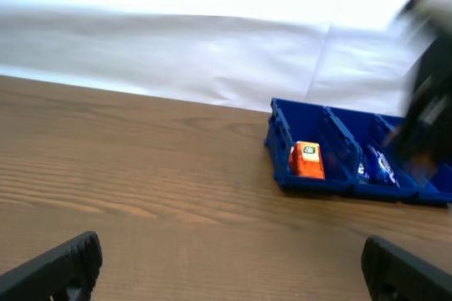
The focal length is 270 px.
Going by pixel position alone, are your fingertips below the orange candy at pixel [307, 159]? Yes.
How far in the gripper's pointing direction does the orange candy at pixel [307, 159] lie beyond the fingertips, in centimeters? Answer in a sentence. Along the tool axis, the orange candy at pixel [307, 159] sits beyond the tool tip by 28 cm.
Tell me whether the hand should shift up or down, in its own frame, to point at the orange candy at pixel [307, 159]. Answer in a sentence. In the tool frame, the vertical direction toward the orange candy at pixel [307, 159] is down.
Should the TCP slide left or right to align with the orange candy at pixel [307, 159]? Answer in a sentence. Compared with the jaws, the orange candy at pixel [307, 159] is off to the right.
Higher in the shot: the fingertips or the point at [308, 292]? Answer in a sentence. In the shot, the fingertips appear higher than the point at [308, 292].
